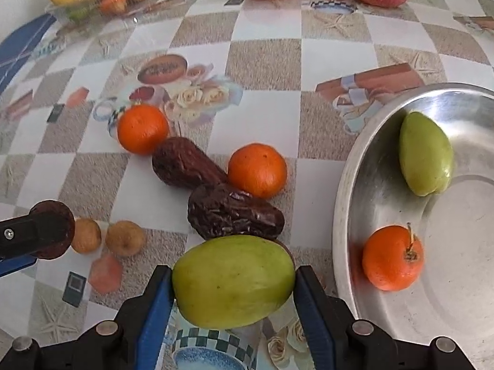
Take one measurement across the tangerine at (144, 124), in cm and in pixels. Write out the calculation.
Physical span ≈ 3.8 cm
Opposite edges: (124, 147), (159, 109)
Apparent span = √((159 - 124)² + (147 - 109)²) = 52 px
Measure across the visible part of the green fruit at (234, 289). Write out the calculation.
Physical span ≈ 3.6 cm
Opposite edges: (226, 236), (241, 326)
Apparent span = √((241 - 226)² + (326 - 236)²) = 91 px
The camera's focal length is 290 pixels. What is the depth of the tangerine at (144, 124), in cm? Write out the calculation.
Distance from the camera = focal length · physical span / apparent span = 290 · 3.8 / 52 = 21.2 cm
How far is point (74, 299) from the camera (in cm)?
18.6
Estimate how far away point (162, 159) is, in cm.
18.4
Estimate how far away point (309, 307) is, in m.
0.09
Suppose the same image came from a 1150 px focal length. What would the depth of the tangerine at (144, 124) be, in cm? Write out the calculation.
Distance from the camera = focal length · physical span / apparent span = 1150 · 3.8 / 52 = 84.0 cm
